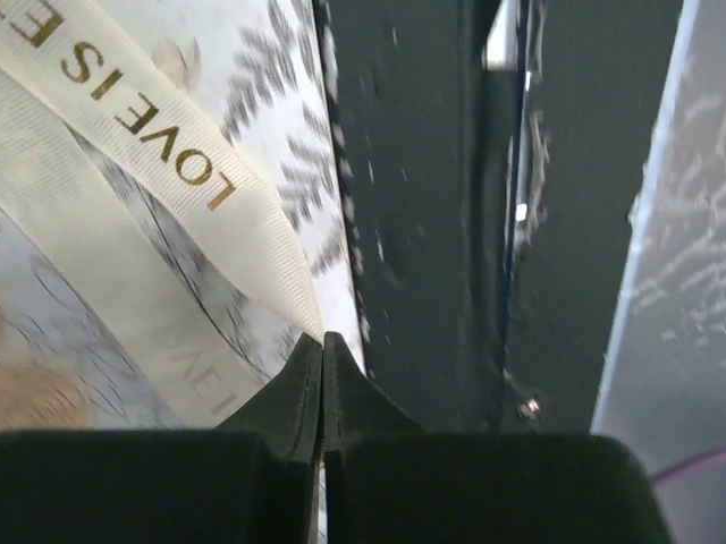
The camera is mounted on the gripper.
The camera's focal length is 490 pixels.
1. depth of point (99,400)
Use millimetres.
Point (99,400) sits about 151 mm away.
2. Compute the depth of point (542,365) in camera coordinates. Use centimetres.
The camera is 22.5 cm from point (542,365).
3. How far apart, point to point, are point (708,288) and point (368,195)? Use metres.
Best guess: 0.195 m.
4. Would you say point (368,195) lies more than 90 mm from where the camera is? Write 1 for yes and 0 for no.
1
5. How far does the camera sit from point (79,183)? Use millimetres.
I'd estimate 119 mm.
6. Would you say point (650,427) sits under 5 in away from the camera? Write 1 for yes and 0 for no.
0
